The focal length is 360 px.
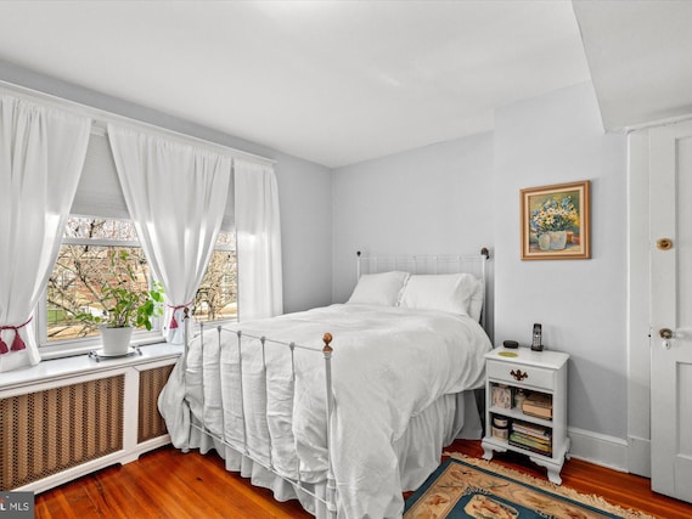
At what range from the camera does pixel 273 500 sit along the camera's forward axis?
1975mm

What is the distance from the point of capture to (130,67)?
2261 mm

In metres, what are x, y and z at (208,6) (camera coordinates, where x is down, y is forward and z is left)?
(-1.22, 1.74, 0.67)

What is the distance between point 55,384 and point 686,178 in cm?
371

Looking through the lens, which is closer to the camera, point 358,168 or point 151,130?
point 151,130

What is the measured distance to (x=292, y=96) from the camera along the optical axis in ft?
8.77

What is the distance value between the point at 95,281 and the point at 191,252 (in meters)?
0.71

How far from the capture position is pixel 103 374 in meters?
2.27

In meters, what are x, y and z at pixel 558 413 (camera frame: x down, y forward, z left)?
(0.94, 2.24, -1.30)

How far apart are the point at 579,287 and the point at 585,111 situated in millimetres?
1185

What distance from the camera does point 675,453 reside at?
78.6 inches

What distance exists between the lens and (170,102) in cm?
275

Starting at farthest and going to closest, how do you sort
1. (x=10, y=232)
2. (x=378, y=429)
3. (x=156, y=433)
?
(x=156, y=433) > (x=10, y=232) > (x=378, y=429)

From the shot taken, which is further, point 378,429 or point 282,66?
point 282,66

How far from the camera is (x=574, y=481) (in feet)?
7.12

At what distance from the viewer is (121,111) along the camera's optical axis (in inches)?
106

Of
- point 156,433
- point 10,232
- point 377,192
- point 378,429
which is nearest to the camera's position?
point 378,429

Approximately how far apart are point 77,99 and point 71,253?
1.09 meters

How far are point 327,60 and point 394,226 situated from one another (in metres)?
2.05

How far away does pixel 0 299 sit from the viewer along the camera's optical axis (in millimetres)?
2101

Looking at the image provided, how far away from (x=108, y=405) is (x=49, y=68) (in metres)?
2.18

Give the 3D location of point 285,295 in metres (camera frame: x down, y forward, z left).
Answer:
(0.40, 3.94, 0.66)

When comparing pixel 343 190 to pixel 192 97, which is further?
pixel 343 190
